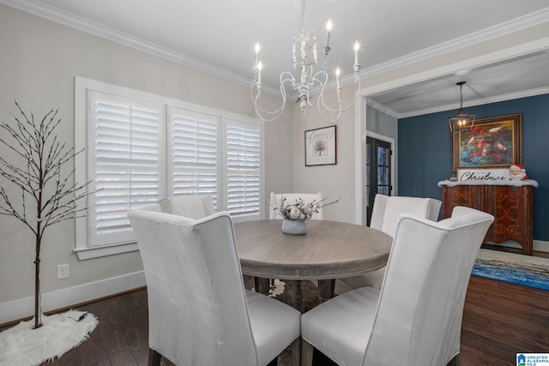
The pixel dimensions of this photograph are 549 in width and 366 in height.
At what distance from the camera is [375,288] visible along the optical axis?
1556 mm

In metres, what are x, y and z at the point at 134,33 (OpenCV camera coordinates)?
(-1.38, -1.47, 2.50)

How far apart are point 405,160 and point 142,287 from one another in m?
5.33

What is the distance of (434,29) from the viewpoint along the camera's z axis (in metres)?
2.43

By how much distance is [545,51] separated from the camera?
2246 mm

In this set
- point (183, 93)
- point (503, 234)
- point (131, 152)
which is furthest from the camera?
point (503, 234)

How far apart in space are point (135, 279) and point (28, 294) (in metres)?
0.80

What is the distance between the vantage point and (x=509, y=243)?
4266mm

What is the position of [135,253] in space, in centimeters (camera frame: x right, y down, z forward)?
(-144, 73, 263)

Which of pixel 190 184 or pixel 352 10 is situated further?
pixel 190 184

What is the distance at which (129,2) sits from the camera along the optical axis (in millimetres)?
2051

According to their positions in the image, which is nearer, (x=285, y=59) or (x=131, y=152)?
(x=131, y=152)

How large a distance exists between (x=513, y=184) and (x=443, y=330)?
14.0ft

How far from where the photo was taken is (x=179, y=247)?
35.1 inches

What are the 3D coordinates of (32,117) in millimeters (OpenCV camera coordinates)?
(-1983, -541, 2074)

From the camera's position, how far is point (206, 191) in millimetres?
3158

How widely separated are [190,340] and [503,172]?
5.50 m

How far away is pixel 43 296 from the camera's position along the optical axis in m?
2.11

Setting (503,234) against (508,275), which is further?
(503,234)

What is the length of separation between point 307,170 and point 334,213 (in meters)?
0.83

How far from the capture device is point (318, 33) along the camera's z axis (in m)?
2.45

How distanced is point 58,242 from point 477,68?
14.1 ft

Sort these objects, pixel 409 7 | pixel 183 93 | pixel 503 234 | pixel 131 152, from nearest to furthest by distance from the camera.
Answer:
pixel 409 7, pixel 131 152, pixel 183 93, pixel 503 234
